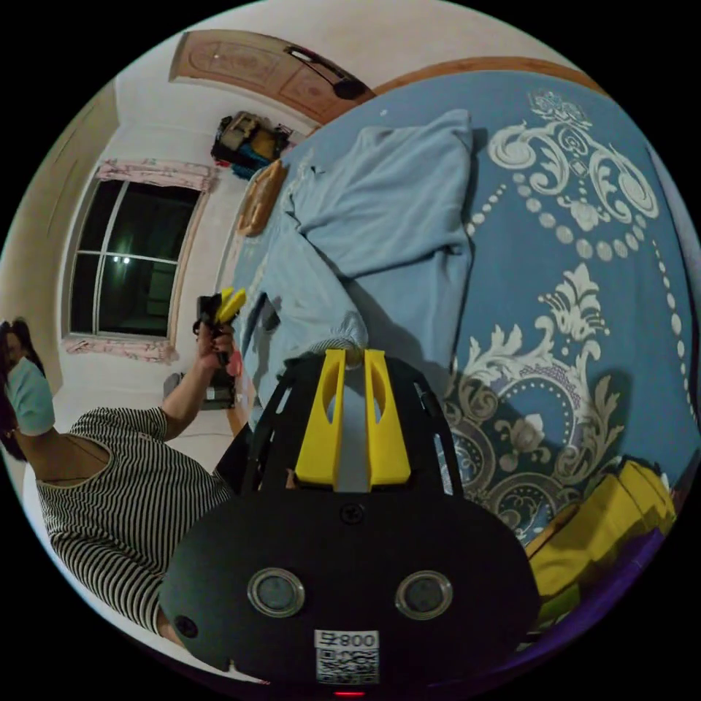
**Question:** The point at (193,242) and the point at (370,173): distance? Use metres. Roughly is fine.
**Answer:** 3.47 metres

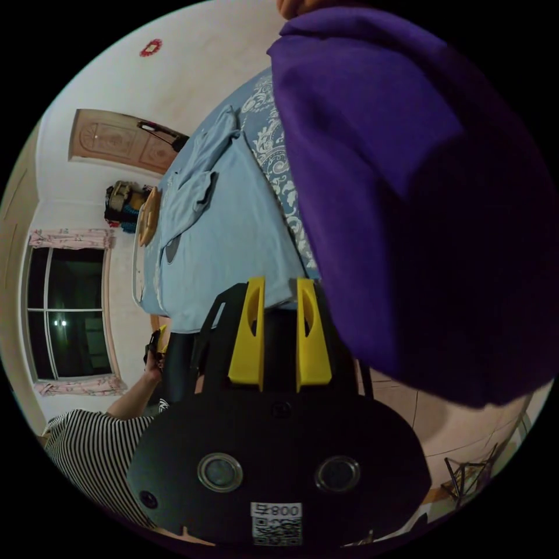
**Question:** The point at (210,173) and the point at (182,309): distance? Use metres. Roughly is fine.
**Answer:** 0.47 metres

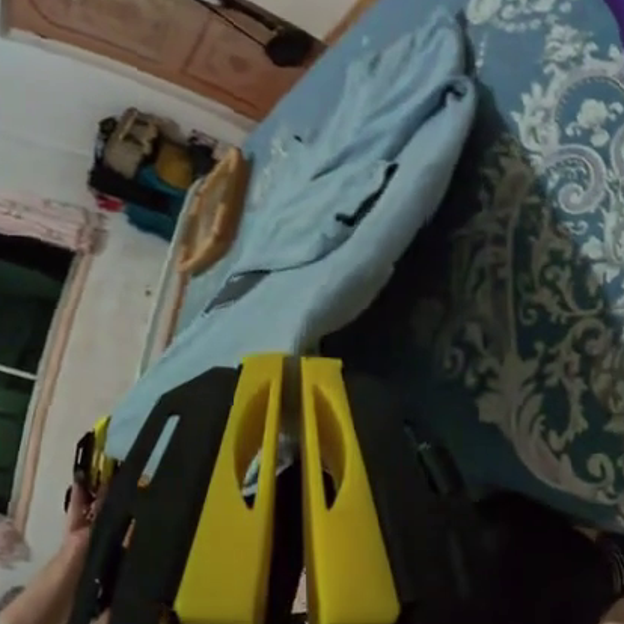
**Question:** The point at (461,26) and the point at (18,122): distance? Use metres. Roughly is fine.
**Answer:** 4.29 metres

